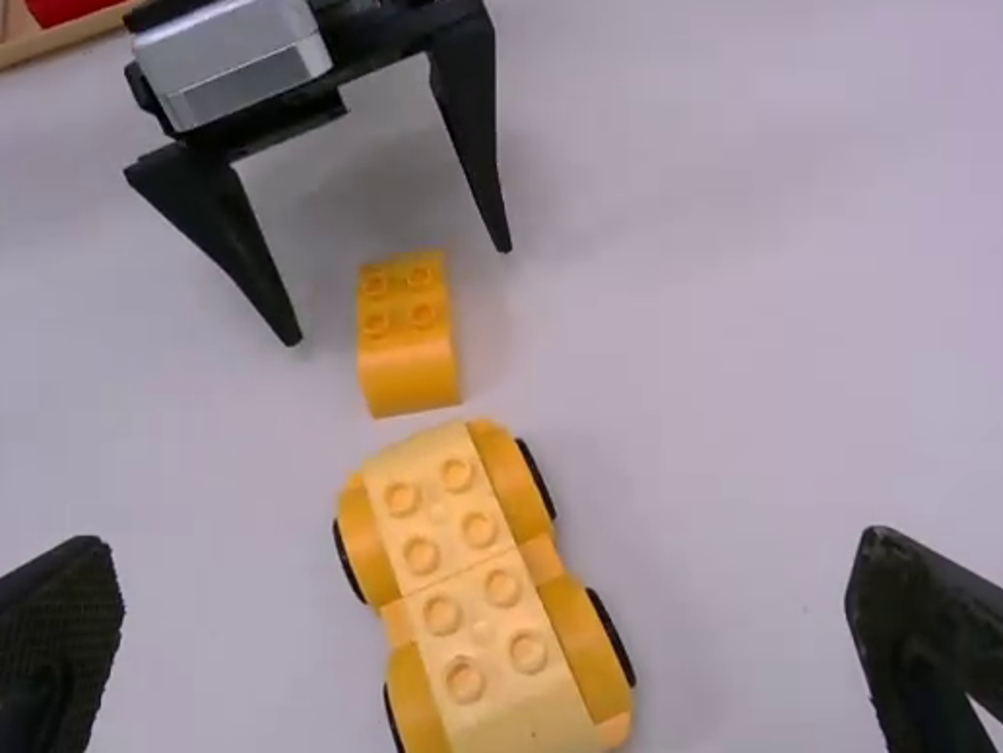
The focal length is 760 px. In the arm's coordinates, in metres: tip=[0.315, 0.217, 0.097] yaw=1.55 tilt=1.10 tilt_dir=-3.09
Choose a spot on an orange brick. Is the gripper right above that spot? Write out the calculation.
Orange brick: pixel (408, 344)
Going straight down, the gripper lands at: (542, 701)
Error right in the image ~ -0.040 m
Error up in the image ~ 0.109 m
Image right, in the arm's axes = (cos(yaw), sin(yaw)) = (cos(1.55), sin(1.55)) = (0.021, 1.000)
Image up, in the arm's axes = (-sin(yaw), cos(yaw)) = (-1.000, 0.021)
Move = error right * image right + error up * image up = -0.040 * (0.021, 1.000) + 0.109 * (-1.000, 0.021) = (-0.110, -0.038) m
Goal = tip + move = (0.315, 0.217) + (-0.110, -0.038) = (0.205, 0.179) m
Length of the move = sqrt((-0.110)**2 + (-0.038)**2) = 0.116 m
Lined up (within 0.02 m)? 0.116 >= 0.02, so no
